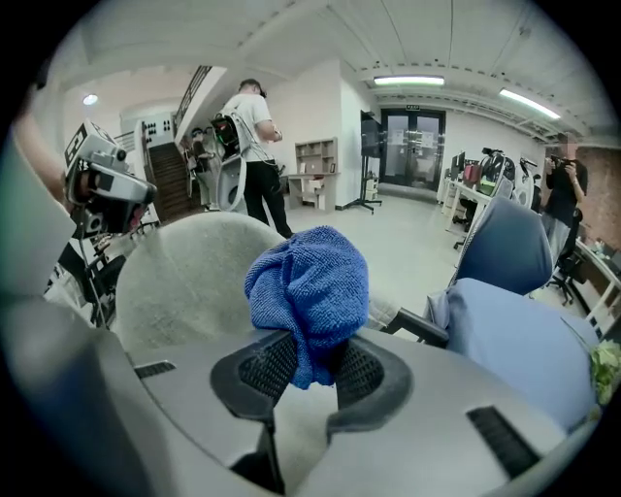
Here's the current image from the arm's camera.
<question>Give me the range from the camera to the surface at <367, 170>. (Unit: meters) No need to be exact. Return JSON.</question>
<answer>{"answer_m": 2.6}</answer>
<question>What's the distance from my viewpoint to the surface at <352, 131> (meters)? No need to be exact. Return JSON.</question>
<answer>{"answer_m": 2.3}</answer>
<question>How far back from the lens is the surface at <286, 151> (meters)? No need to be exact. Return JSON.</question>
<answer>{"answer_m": 2.9}</answer>
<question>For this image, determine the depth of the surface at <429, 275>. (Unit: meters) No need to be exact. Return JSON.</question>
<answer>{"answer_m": 1.2}</answer>
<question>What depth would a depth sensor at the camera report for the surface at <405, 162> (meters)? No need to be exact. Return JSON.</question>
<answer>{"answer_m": 3.7}</answer>
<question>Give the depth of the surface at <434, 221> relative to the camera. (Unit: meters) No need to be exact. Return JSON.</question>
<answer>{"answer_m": 2.3}</answer>
